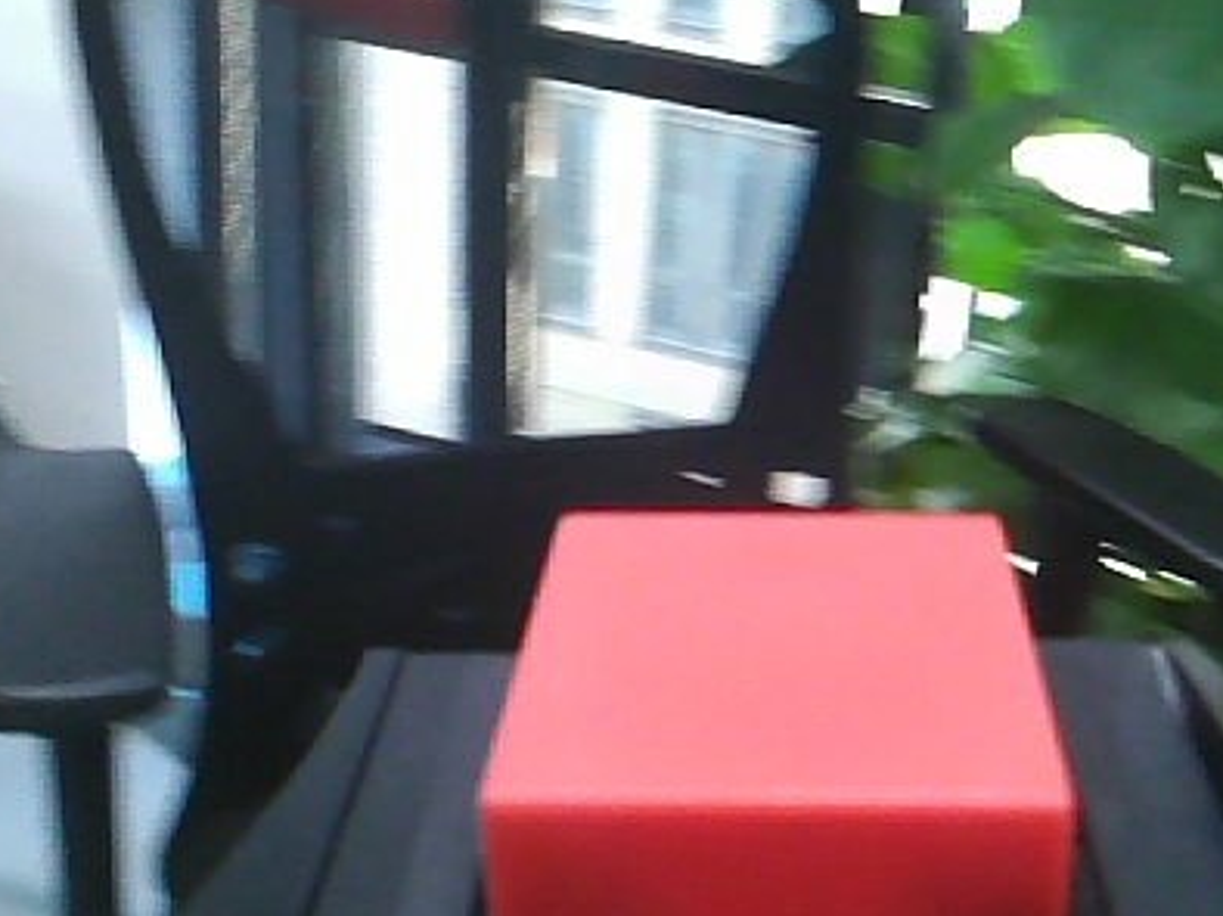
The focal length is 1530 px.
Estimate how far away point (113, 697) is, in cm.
67.3
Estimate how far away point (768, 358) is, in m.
1.023
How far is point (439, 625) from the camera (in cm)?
99.8
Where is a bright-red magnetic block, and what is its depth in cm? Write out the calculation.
Pixel: (777, 799)
Opposite edges: (485, 819), (1072, 819)
Size in the image = 1072 − 485 = 587 px
Physical size ≈ 3.0 cm
Depth = focal length × physical size / size in the image = 1530 × 3.0 / 587 = 7.8 cm
